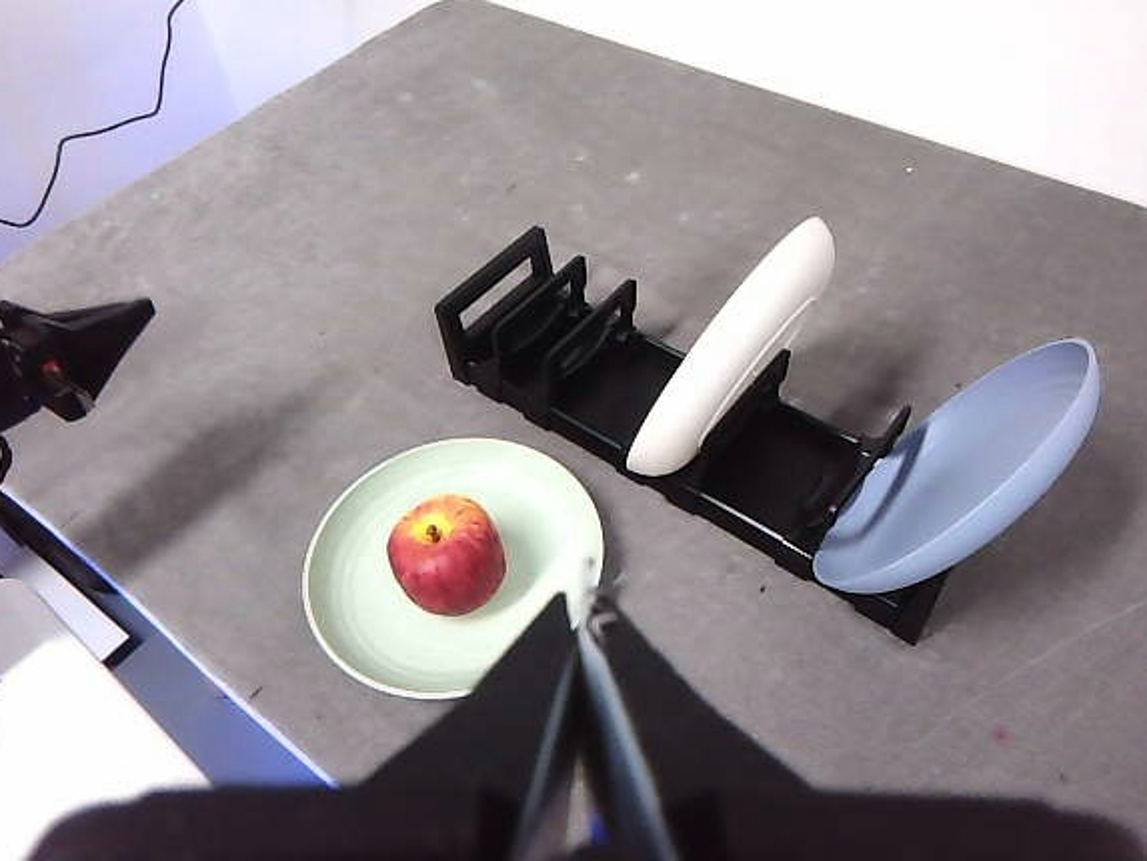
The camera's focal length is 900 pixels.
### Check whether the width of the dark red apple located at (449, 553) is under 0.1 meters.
Yes

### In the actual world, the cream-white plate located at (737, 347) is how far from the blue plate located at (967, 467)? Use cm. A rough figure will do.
17 centimeters

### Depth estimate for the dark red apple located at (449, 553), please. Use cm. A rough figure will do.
54 centimeters

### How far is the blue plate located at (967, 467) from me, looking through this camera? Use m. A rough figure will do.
0.55 meters

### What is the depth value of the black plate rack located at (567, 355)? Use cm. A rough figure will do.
66 centimeters

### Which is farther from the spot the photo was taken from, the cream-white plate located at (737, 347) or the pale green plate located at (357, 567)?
The pale green plate

